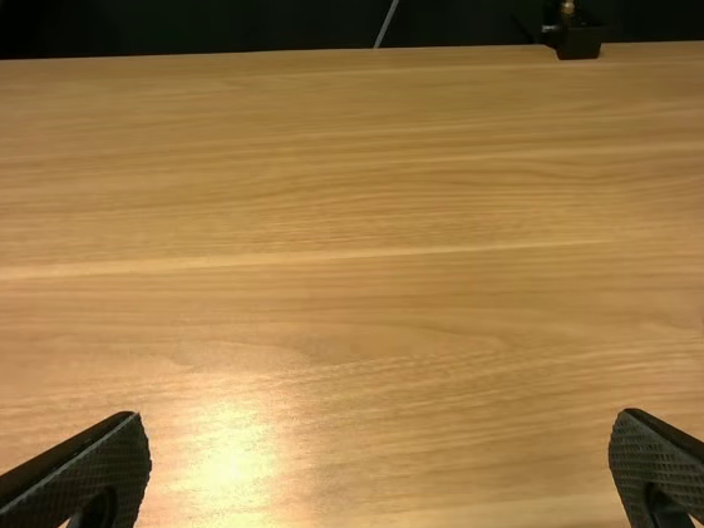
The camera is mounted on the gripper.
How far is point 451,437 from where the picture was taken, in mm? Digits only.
219
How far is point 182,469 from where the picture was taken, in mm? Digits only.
213
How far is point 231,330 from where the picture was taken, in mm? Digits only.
269
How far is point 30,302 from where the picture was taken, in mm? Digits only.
289
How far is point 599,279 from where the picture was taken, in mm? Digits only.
288
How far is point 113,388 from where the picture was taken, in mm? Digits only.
244
